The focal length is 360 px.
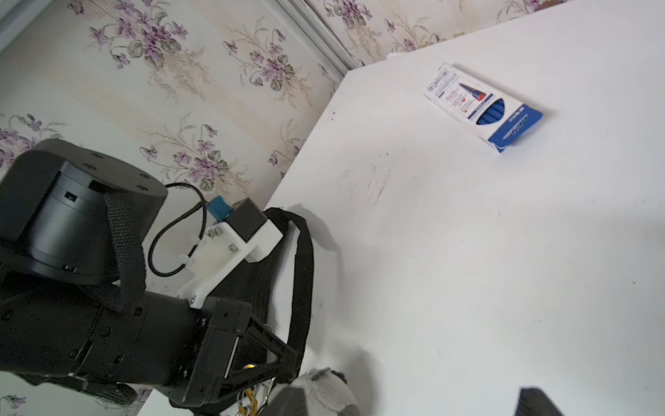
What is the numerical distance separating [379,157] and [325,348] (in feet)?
0.75

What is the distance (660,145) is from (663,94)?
0.05 meters

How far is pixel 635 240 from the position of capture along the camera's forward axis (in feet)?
0.64

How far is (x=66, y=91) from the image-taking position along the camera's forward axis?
0.59m

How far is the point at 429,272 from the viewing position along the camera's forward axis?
1.019 feet

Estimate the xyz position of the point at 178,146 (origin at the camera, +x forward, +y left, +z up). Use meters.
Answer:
(0.660, 0.246, 0.095)

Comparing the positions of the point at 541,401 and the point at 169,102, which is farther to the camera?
the point at 169,102

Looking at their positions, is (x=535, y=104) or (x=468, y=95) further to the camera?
(x=468, y=95)

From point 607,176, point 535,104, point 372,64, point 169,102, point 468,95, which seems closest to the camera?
point 607,176

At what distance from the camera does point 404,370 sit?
11.09 inches

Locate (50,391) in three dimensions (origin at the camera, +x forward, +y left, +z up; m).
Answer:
(0.611, 0.392, -0.244)

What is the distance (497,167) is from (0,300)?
339 millimetres

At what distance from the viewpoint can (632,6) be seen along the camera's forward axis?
0.926ft

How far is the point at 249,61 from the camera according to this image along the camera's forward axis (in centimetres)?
69.8

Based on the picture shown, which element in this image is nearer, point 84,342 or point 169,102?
point 84,342

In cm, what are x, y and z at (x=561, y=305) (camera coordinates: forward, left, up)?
(21.1, -14.9, -6.0)

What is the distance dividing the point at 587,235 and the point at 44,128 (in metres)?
0.68

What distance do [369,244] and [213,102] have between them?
42.5 cm

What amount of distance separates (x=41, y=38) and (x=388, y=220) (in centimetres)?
52.9

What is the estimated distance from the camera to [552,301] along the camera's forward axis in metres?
0.22

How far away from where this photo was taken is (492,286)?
0.26m

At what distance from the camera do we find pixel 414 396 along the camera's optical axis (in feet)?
0.87

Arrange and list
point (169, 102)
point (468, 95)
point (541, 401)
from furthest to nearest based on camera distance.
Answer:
point (169, 102)
point (468, 95)
point (541, 401)
